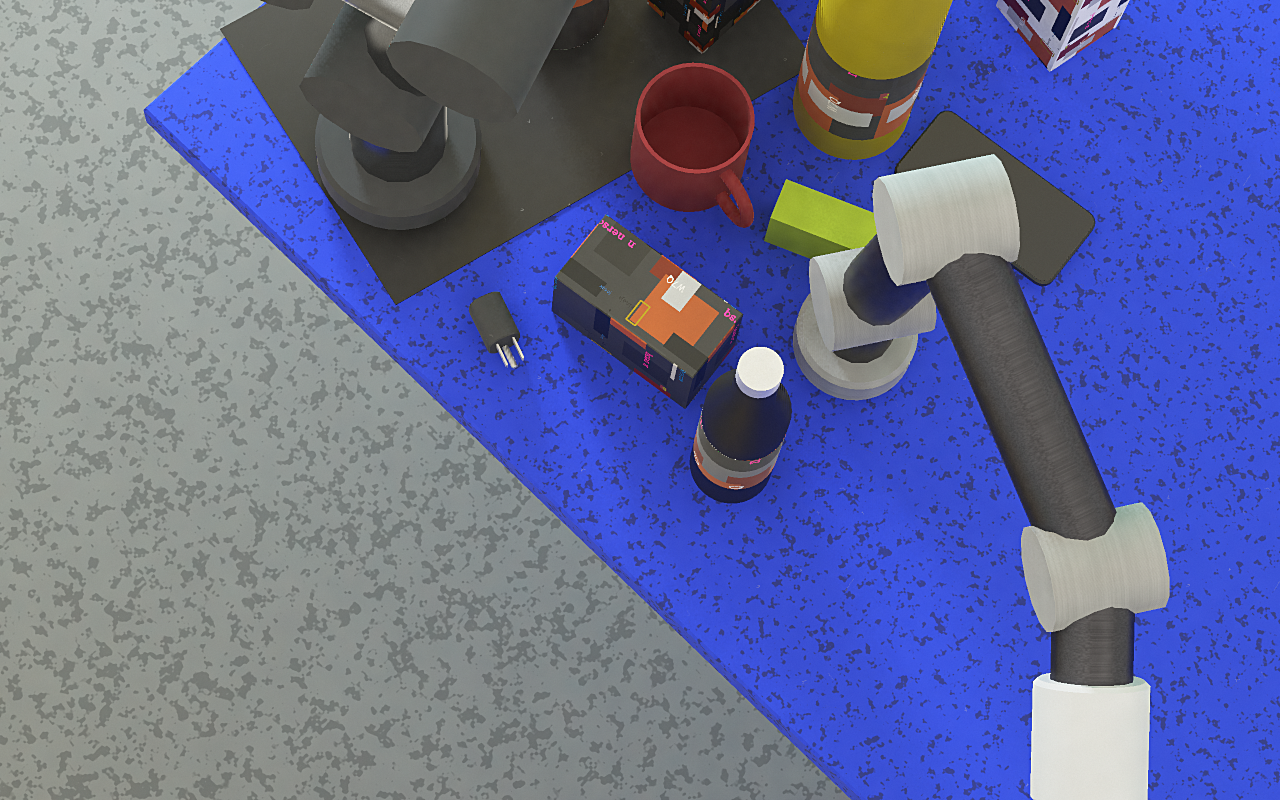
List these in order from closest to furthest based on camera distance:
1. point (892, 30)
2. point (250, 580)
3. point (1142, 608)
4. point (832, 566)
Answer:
point (1142, 608) → point (892, 30) → point (832, 566) → point (250, 580)

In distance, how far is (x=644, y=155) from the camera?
221.0cm

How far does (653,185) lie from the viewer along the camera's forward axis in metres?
2.24

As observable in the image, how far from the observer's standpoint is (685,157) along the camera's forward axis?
7.464 ft

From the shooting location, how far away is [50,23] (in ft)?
9.86

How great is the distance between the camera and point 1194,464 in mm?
2234

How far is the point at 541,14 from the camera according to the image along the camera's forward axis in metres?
1.93

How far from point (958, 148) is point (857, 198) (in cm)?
8.5

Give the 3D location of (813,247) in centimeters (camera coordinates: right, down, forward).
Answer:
(12.7, -11.1, 224.0)

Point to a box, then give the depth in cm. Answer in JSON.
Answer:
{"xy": [645, 311], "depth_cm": 216.3}

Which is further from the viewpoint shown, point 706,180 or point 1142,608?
point 706,180

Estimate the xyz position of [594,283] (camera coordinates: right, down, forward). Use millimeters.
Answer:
(-32, -82, 2167)

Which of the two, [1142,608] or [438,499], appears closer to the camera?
[1142,608]

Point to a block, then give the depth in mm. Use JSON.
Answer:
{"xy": [817, 223], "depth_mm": 2218}

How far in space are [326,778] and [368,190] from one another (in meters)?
0.78

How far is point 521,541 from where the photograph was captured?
2882 millimetres

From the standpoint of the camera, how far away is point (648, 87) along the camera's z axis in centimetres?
220.7

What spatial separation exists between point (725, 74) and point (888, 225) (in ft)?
1.27

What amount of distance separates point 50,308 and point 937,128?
1.01 m
